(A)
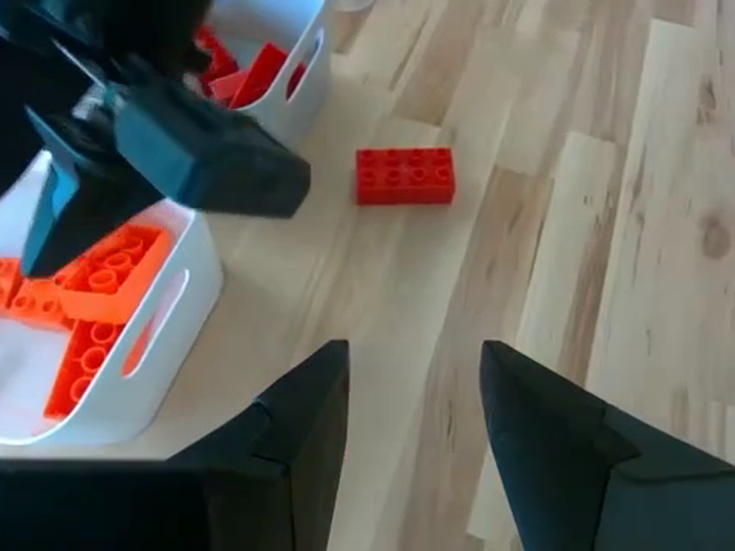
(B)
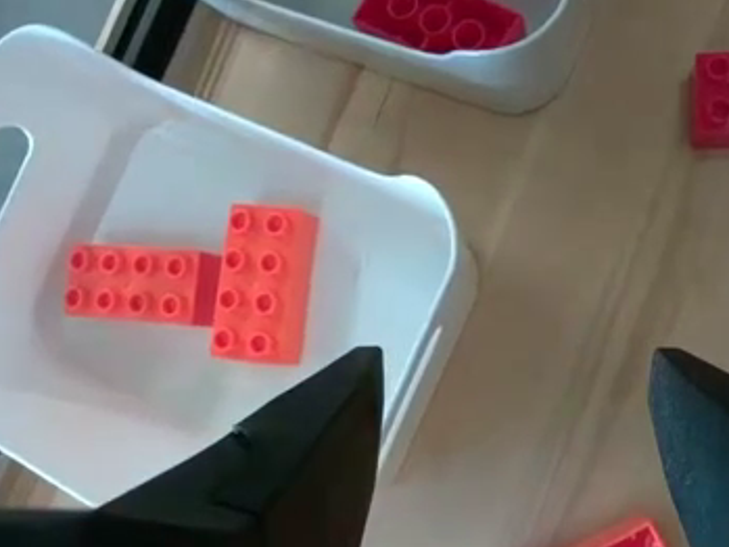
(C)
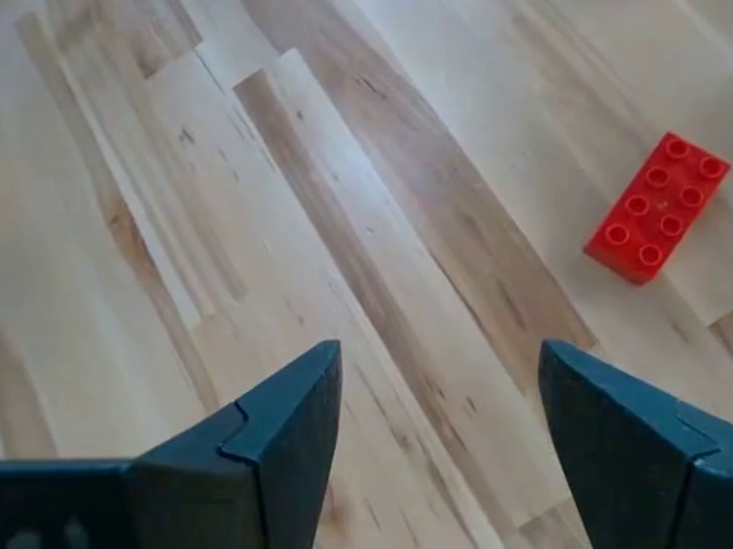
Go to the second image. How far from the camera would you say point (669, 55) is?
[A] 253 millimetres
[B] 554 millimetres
[A]
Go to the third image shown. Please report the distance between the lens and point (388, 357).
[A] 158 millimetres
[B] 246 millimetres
[B]
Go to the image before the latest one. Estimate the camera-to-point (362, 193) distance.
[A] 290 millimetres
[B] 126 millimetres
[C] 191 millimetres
[A]
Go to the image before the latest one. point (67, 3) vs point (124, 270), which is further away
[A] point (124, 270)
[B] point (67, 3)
[B]
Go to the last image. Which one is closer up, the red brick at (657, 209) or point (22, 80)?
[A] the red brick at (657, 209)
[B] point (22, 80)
[A]
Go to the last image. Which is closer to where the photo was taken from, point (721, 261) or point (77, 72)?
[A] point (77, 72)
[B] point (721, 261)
[B]
